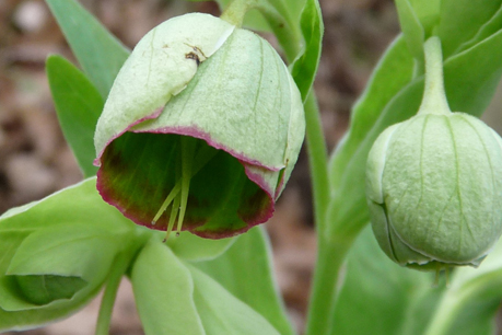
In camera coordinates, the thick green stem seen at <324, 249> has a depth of 14.6 centimeters.
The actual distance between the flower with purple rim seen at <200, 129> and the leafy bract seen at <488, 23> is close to 3.9 centimeters.
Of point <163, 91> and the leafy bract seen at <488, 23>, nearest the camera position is point <163, 91>.
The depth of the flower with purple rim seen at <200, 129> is 10.4 centimeters.
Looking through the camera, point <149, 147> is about 11.5 centimeters away.
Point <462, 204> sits 11.0 centimeters from the camera.
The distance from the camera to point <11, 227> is 12.2 centimeters.
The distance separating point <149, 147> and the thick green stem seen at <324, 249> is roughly 3.9 centimeters.
